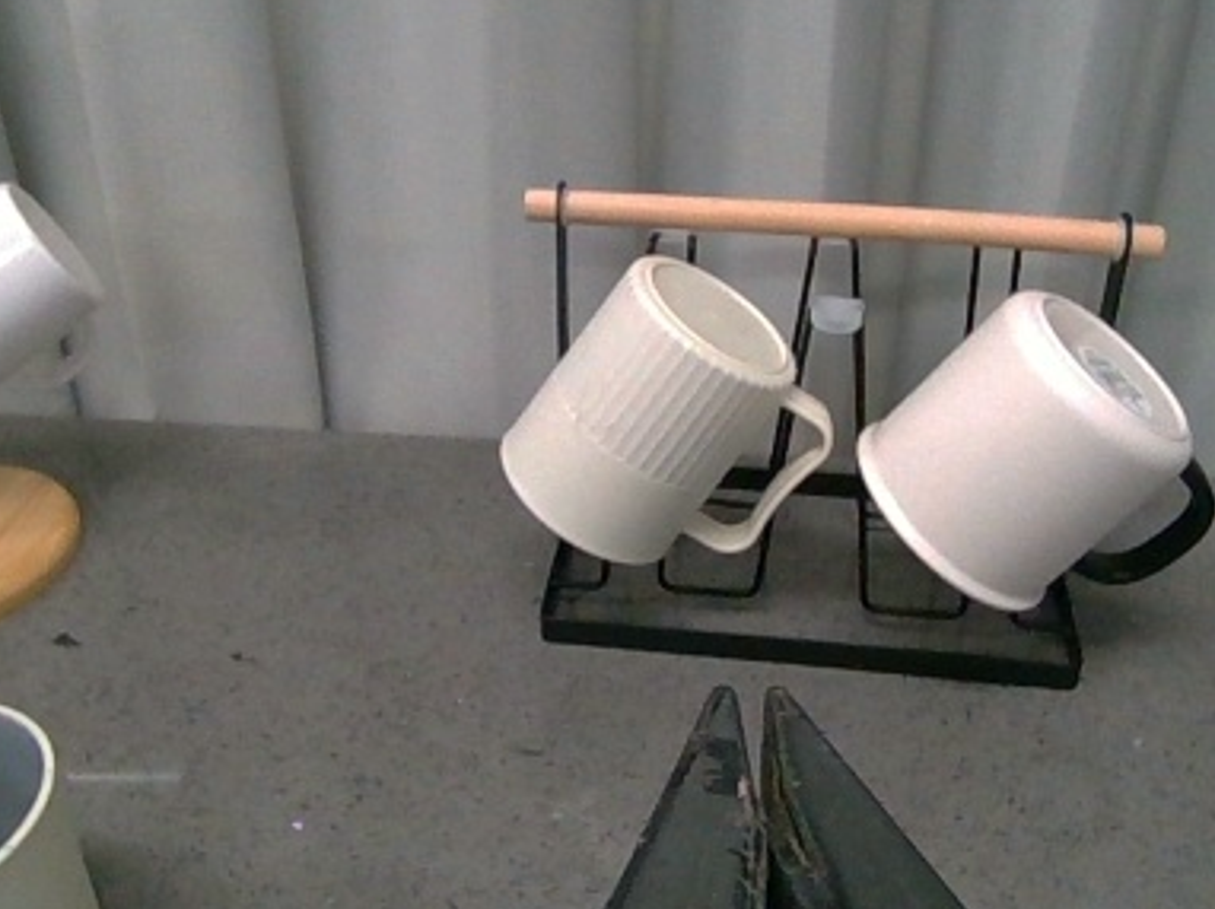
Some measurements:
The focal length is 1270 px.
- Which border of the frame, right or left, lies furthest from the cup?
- left
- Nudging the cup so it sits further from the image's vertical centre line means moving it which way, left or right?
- right
